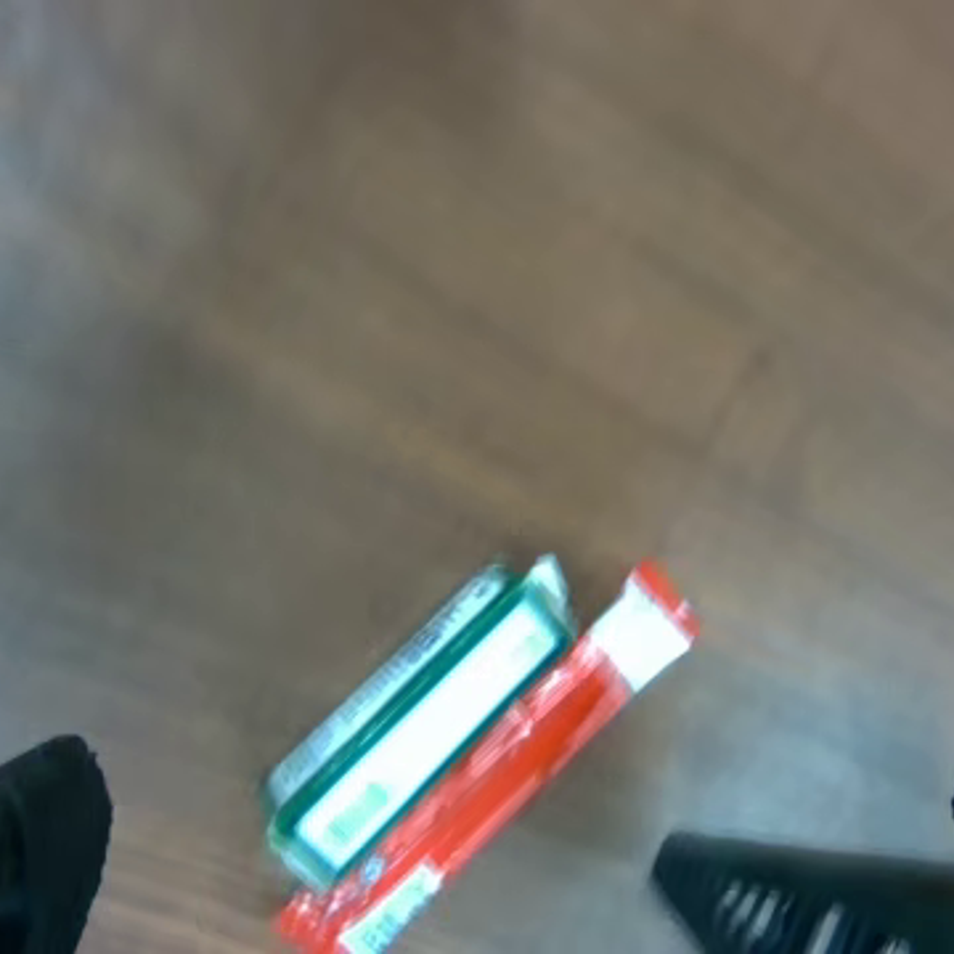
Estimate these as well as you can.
depth to the green packet at pixel 367,764: 22.3 cm
the green packet at pixel 367,764 width (real): 3.3 cm
viewer distance to the orange barcoded packet at pixel 433,849: 25.4 cm
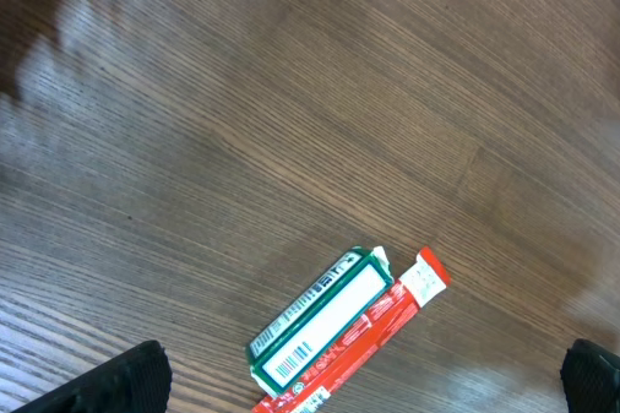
depth to the orange barcoded packet at pixel 284,412: 24.7 cm
viewer distance to the green packet at pixel 300,335: 22.3 cm
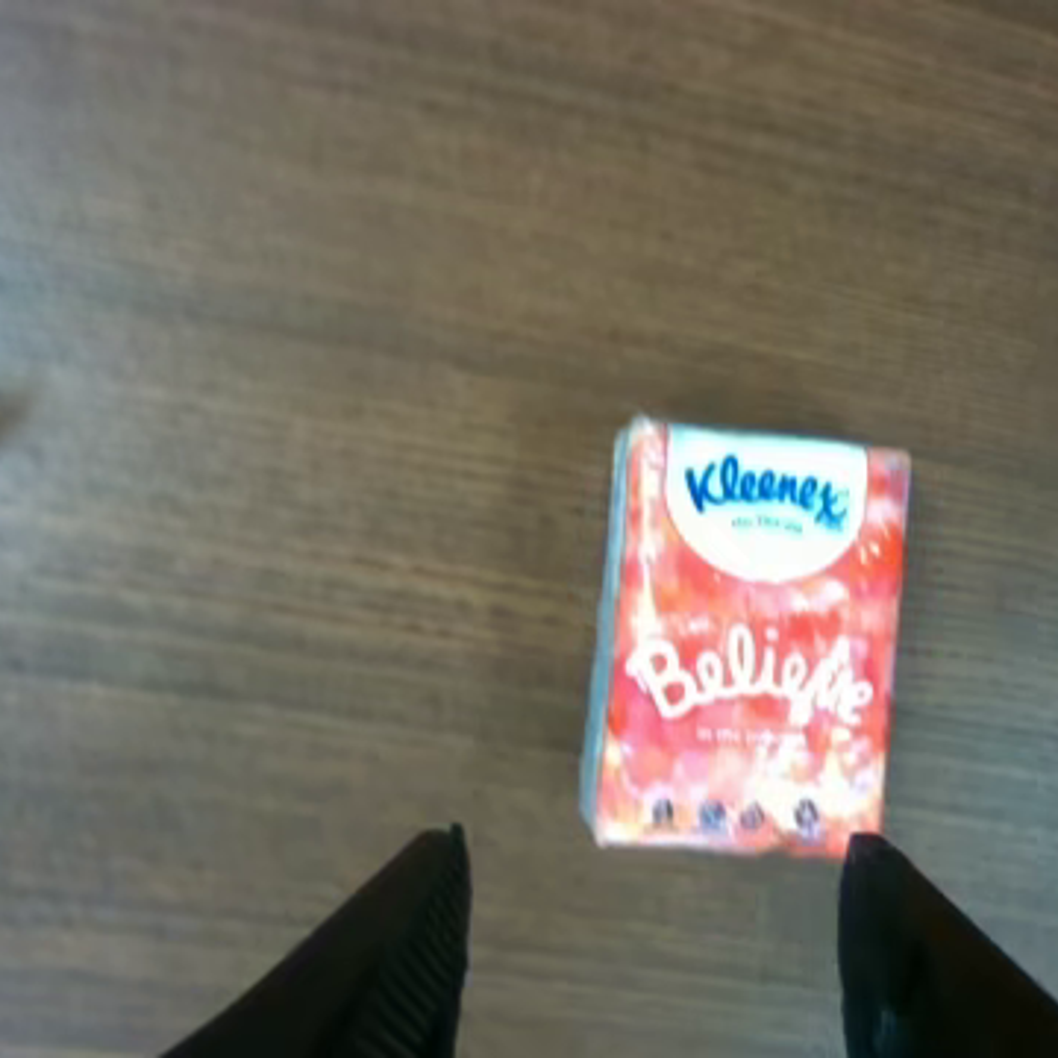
depth to the orange barcoded packet: 15.9 cm
